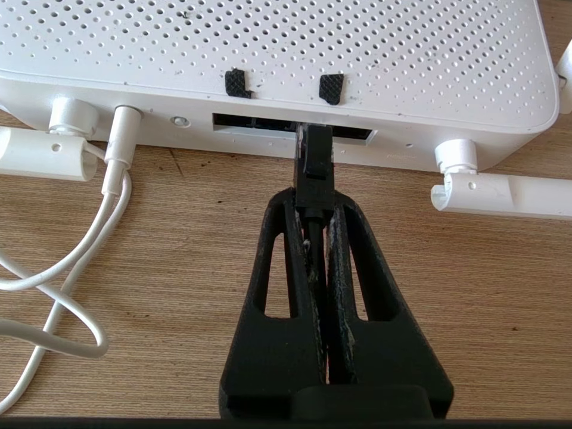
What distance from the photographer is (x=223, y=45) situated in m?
0.128

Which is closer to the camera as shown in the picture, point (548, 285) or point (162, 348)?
point (162, 348)

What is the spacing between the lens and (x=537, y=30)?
15.1 centimetres

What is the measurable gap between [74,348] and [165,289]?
35 mm

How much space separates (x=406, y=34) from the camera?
14.0 cm

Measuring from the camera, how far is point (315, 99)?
129 millimetres

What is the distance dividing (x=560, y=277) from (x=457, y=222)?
0.050 metres

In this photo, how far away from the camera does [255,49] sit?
12.9cm

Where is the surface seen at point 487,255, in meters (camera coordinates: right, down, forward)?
(0.085, 0.017, 0.164)

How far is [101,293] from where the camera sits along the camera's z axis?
0.135 meters

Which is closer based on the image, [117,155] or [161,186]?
[117,155]

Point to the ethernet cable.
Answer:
(313, 164)

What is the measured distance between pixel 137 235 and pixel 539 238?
16.9 centimetres

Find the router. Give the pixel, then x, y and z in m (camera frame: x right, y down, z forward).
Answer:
(254, 54), at (-0.010, -0.054, 0.130)

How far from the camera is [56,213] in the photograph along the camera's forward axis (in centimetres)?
14.1

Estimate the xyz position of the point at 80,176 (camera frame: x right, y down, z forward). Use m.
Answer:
(-0.065, -0.012, 0.121)

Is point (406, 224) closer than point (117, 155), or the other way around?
point (117, 155)

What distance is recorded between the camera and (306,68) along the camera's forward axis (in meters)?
0.131

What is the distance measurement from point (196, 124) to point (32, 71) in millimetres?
52
